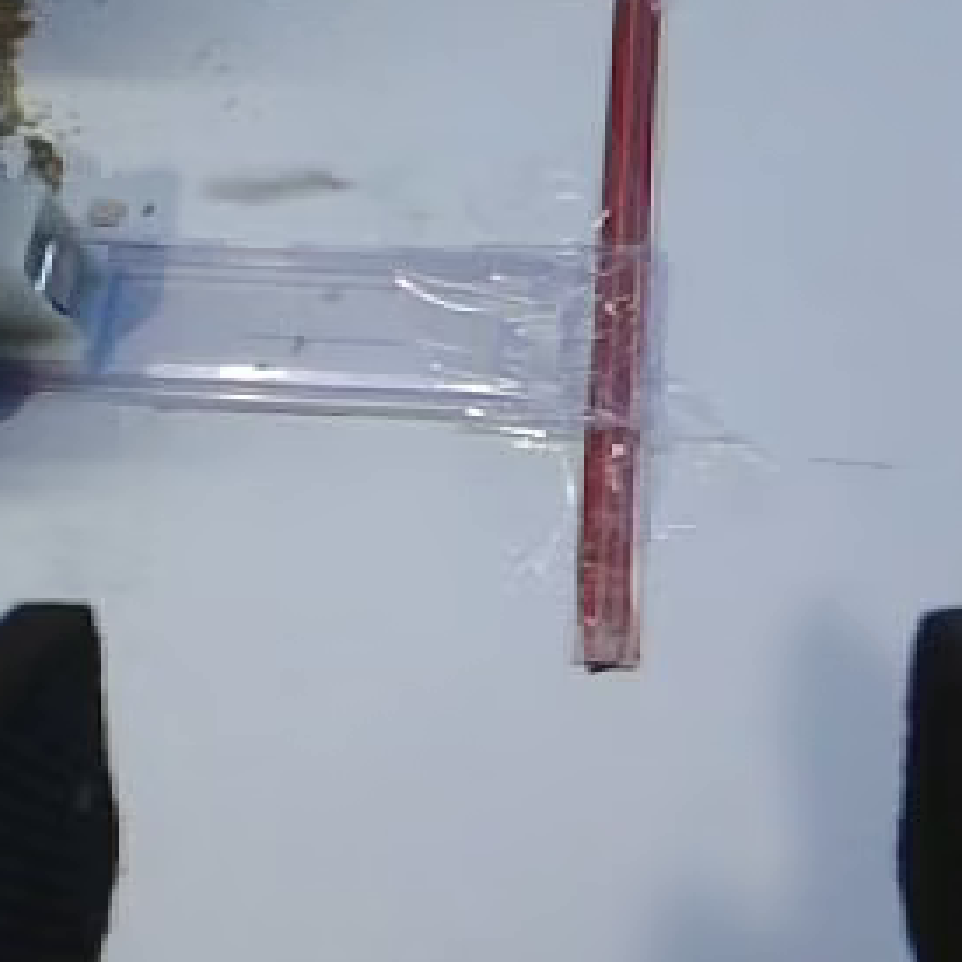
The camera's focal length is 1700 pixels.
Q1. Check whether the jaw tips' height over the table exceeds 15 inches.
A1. Nope

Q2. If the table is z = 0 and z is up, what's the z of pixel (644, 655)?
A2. 0.0 inches

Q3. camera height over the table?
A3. 12.6 inches

